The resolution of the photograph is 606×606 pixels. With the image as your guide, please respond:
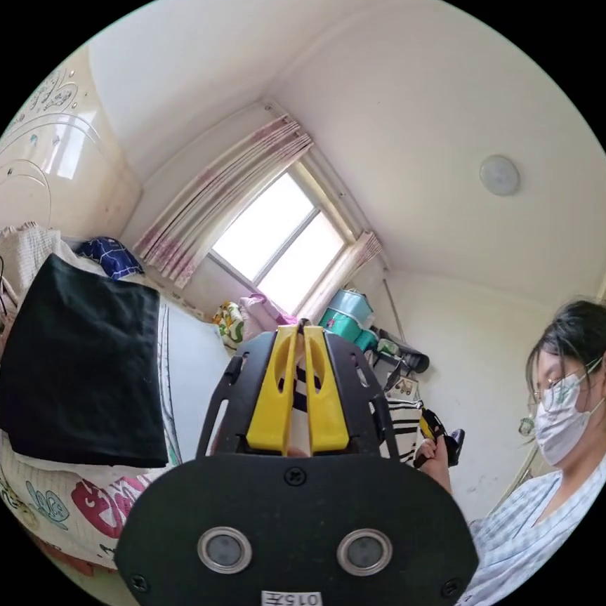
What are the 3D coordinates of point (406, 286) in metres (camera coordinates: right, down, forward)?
(1.728, -0.305, 3.049)

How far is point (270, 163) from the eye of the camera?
1921 mm

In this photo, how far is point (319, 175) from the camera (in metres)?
2.395

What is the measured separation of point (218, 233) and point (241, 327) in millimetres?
1028

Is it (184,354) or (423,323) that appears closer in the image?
(184,354)

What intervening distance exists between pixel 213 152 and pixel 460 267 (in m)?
3.291

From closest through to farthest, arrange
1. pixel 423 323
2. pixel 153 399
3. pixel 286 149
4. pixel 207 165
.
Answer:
pixel 153 399 → pixel 207 165 → pixel 286 149 → pixel 423 323

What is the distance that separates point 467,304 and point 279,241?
277.5cm

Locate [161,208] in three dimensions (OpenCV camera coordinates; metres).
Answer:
(-1.329, -0.933, 1.478)

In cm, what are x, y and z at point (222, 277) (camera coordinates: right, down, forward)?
(-85.2, -28.8, 201.6)

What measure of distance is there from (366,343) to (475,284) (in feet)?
6.228

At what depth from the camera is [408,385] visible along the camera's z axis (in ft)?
7.164

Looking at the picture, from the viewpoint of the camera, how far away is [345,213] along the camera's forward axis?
8.958ft

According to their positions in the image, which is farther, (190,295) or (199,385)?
(190,295)

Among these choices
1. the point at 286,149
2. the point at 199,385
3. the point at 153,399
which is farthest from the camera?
the point at 286,149

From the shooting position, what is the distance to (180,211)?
1.549 metres

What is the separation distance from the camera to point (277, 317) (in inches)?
66.34

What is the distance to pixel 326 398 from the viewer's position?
2.89 inches

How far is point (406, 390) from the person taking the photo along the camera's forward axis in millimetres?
2167

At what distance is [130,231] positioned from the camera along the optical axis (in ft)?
4.530

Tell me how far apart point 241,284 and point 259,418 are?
221.7 cm

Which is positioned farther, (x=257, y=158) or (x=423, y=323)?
(x=423, y=323)

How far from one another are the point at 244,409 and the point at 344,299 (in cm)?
257.8
